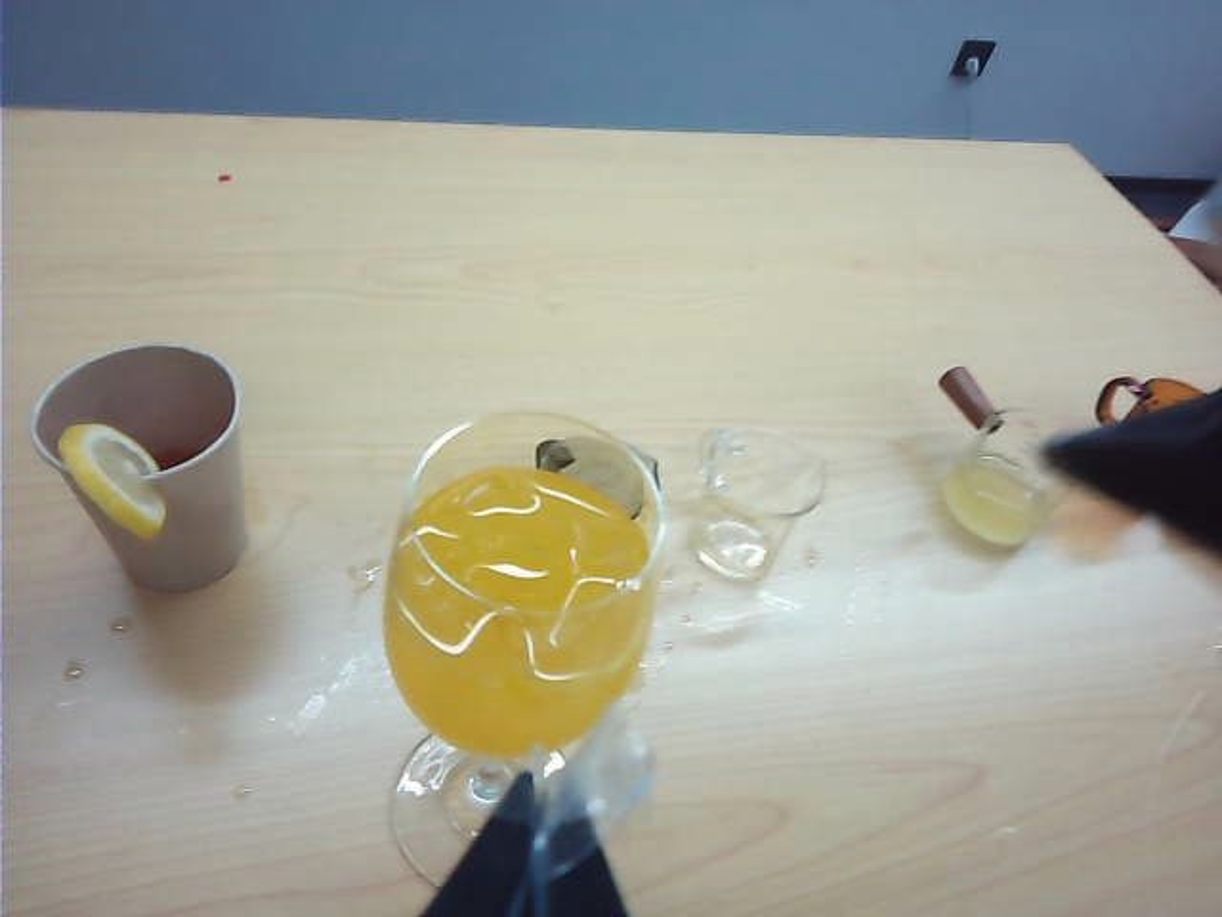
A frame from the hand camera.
[INFO] the orange juice at pixel (520, 606) physical width: 7.0 cm
